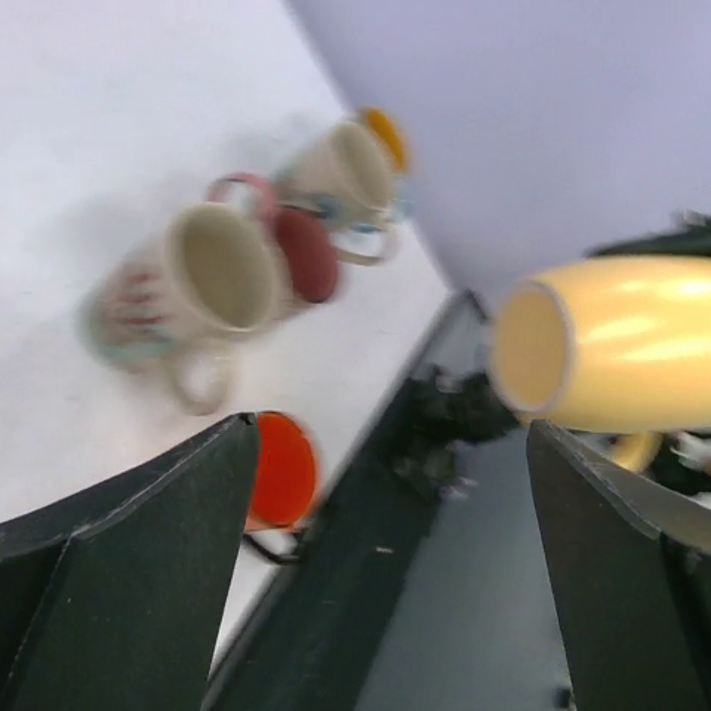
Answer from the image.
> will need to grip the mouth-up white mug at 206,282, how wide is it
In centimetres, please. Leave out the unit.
9.9
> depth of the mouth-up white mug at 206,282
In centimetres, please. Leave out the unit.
45.6
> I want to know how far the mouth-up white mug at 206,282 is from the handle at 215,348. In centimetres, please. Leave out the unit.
10.0
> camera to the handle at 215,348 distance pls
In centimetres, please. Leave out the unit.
37.8
